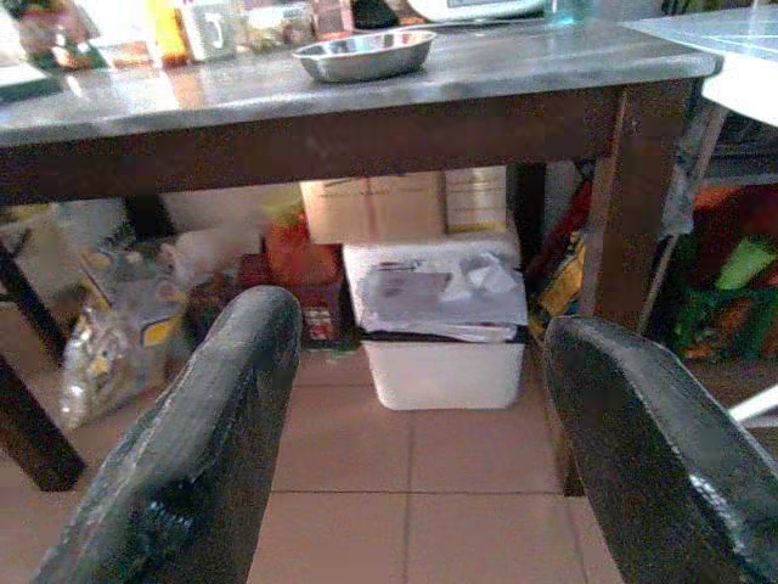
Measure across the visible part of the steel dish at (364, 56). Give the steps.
Actual size ≈ 13.3 cm
Edge pixels: (302, 64), (430, 48)
Size in the image = √((430 - 302)² + (64 - 48)²) = 129 px
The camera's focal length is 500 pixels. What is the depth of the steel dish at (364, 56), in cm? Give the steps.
Depth = focal length · actual size / size in the image = 500 · 13.3 / 129 = 51.6 cm
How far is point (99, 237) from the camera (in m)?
1.182
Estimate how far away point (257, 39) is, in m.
0.844
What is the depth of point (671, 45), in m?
0.504
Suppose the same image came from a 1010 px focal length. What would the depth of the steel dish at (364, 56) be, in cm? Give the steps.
Depth = focal length · actual size / size in the image = 1010 · 13.3 / 129 = 104.1 cm
